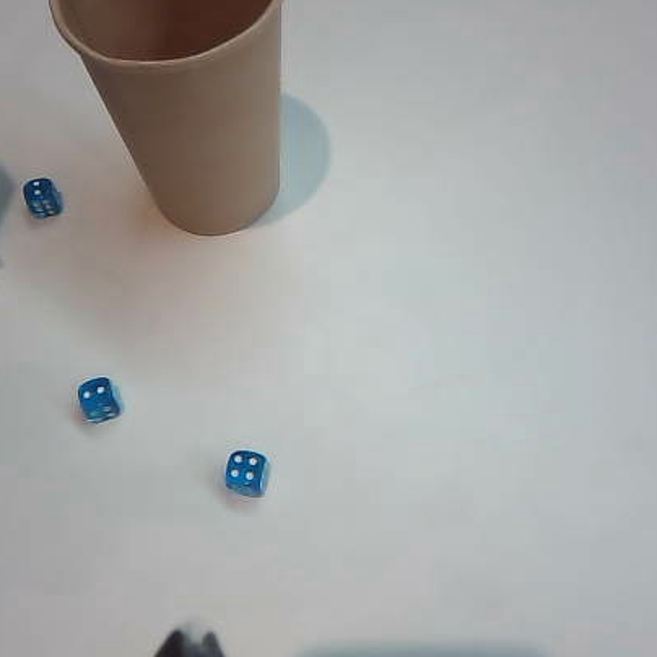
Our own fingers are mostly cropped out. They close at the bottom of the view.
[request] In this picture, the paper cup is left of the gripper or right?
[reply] left
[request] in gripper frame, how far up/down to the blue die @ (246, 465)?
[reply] 2.9 in down
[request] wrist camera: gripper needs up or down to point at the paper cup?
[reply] up
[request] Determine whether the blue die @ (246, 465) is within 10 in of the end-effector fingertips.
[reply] yes
